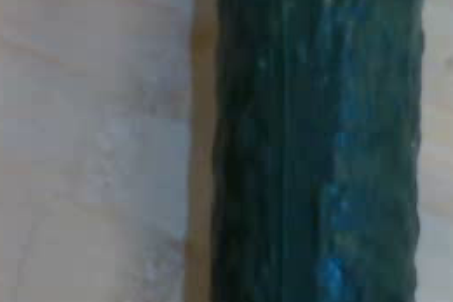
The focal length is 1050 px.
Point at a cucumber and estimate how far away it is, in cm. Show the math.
Location: (321, 41)
Edges: (213, 217), (416, 222)
Span in the image = √((416 - 213)² + (222 - 217)²) = 203 px
Actual span ≈ 3.2 cm
Depth = focal length · actual span / span in the image = 1050 · 3.2 / 203 = 16.6 cm
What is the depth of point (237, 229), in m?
0.166
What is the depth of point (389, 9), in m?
0.161
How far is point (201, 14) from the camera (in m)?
0.239
